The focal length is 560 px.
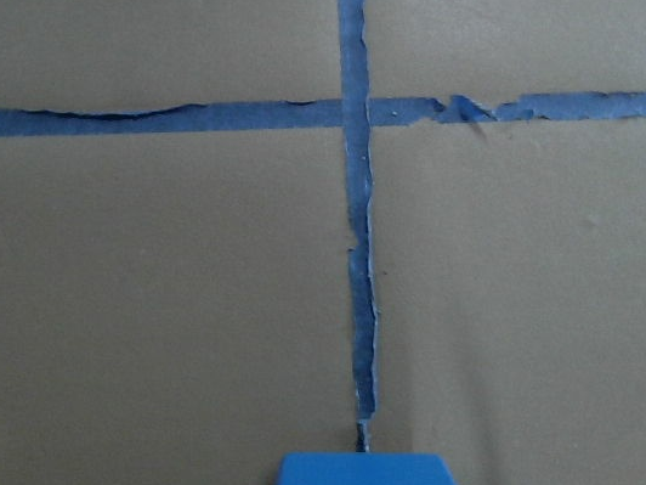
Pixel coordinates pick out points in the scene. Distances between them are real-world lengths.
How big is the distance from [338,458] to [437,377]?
0.05 meters

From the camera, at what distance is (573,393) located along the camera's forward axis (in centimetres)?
19.4

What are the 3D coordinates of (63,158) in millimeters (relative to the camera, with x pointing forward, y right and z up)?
(191, -89, 29)

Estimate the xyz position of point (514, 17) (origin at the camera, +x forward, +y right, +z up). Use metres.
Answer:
(0.200, 0.069, 0.081)

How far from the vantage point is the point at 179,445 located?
0.615 feet

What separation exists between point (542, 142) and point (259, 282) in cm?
11.1

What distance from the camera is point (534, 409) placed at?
0.634 feet

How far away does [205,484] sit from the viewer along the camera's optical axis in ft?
0.61

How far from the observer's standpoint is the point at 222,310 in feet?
0.62

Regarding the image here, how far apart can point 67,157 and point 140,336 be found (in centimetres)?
6.6

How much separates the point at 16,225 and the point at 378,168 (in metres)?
0.12

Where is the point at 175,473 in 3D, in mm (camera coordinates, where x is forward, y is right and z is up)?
(187, -49, -76)

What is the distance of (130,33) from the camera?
7.63 inches

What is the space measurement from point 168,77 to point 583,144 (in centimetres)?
14.8

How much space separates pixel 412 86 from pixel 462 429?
0.12 meters

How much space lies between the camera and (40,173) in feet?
0.62

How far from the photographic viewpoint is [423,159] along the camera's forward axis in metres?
0.20

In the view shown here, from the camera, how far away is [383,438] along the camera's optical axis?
19.0 centimetres
